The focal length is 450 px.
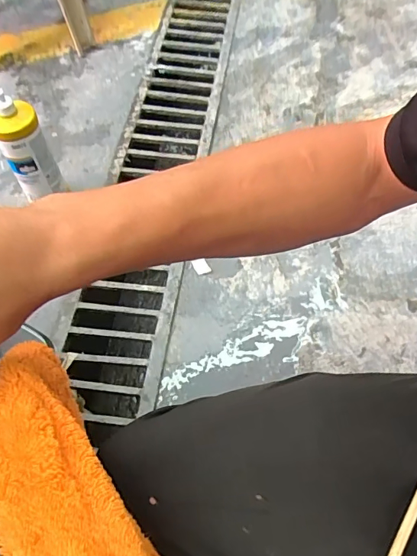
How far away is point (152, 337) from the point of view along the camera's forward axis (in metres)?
0.78

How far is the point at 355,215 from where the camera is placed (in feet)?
1.14

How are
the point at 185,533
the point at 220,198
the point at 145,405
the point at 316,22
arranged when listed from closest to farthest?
the point at 220,198
the point at 185,533
the point at 145,405
the point at 316,22

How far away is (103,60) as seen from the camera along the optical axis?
1.19 m

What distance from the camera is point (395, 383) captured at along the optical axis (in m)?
0.39

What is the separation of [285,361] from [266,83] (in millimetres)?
728

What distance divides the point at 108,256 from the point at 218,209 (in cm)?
7.7

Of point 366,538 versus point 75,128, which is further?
point 75,128

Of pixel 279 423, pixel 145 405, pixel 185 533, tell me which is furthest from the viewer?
pixel 145 405

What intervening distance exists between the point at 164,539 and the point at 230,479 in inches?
2.59

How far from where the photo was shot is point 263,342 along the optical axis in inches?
29.63

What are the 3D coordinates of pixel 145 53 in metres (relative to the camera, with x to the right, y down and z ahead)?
(-0.153, -0.548, 1.202)

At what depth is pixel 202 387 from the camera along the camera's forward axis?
0.70 meters

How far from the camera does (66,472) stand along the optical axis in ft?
0.70

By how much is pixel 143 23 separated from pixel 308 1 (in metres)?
0.45

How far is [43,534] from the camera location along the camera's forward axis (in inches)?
7.55

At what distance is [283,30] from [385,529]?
123.7 centimetres

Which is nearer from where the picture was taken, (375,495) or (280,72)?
(375,495)

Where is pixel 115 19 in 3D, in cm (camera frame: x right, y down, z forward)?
(-23.5, -65.2, 125.5)

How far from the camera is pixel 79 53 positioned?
1204 millimetres

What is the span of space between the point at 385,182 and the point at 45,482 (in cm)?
29.3

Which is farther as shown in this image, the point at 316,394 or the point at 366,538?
the point at 316,394

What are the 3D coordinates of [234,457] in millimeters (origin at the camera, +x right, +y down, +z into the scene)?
(21, 143, 337)
